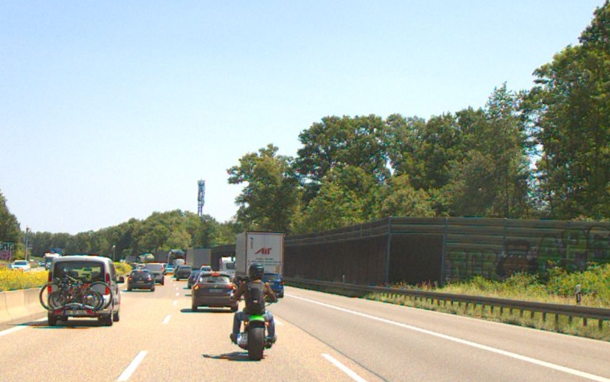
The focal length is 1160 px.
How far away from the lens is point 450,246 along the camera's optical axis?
230ft

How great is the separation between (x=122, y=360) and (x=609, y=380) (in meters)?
7.98

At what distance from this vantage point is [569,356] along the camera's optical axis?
22.8 meters

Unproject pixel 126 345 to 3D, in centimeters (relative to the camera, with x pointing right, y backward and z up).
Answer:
(-368, -2360, -304)

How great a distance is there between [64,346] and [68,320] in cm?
592

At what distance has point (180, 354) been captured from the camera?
21523 mm

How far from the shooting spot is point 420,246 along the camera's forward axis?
71331mm

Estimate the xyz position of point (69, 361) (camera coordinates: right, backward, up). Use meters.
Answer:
(-3.99, -19.31, -2.75)

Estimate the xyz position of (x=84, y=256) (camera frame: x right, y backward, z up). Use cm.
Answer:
(-590, -3065, -165)

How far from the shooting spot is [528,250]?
66839 millimetres

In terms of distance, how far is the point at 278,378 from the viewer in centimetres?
1699

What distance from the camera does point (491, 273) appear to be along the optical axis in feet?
224

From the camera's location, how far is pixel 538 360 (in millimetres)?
21641

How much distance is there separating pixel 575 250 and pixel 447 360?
46.2 meters

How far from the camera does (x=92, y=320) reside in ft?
99.1

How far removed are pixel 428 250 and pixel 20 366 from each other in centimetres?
5412
